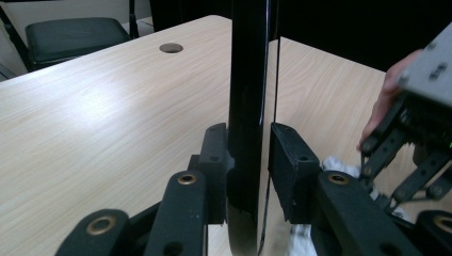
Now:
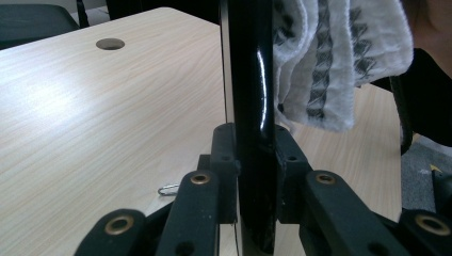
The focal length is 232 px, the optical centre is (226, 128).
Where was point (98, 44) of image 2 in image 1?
[161, 48]
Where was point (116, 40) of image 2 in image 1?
[175, 44]
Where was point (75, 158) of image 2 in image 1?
[156, 141]
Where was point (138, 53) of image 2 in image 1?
[195, 56]
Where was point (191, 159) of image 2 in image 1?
hidden
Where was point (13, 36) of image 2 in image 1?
[78, 46]
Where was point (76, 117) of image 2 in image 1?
[152, 109]
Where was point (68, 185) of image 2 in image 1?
[154, 162]
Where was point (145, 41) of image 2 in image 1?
[200, 45]
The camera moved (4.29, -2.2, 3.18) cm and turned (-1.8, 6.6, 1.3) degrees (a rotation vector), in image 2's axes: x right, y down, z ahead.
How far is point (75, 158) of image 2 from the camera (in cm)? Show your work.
Match in image 1: (156, 141)
Lens distortion: small
Corrected for the turn = (156, 141) rotated by (1.8, -6.6, -1.3) degrees = (126, 136)
Shift in x = 126 - 75 = 51 px
Pixels from centre = 126 - 226 = -100 px
Depth = (focal length · move right - pixels from centre · move ahead) / shift = (232 · 4.29 - (-100) · 3.18) / 51 = (995.28 - (-318)) / 51 = 1313.28 / 51 = 25.8 cm
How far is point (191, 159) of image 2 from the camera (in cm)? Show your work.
Match in image 1: hidden, so can't triangulate
Depth ≈ 27.0 cm
